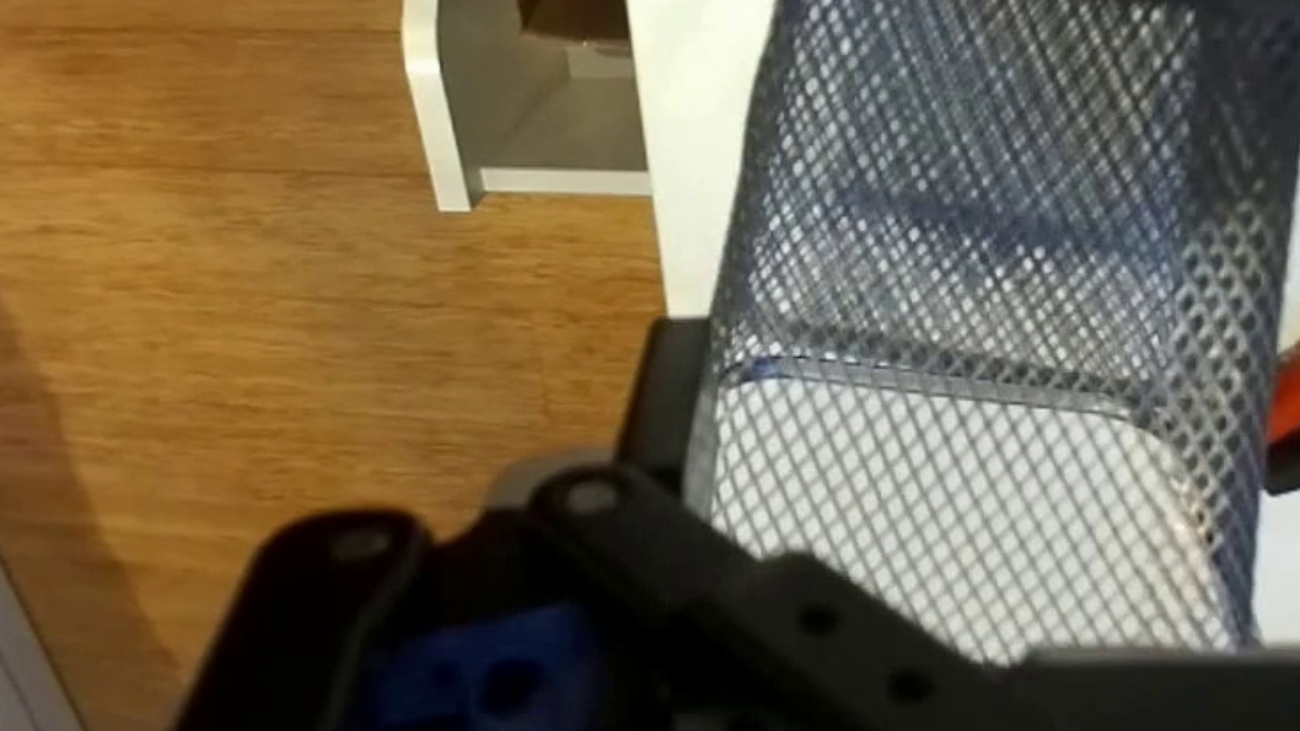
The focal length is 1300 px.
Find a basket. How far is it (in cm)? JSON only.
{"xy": [988, 181], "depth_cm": 17.6}
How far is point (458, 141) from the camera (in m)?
0.614
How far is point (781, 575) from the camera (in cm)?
9.6
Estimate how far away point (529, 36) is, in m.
0.607
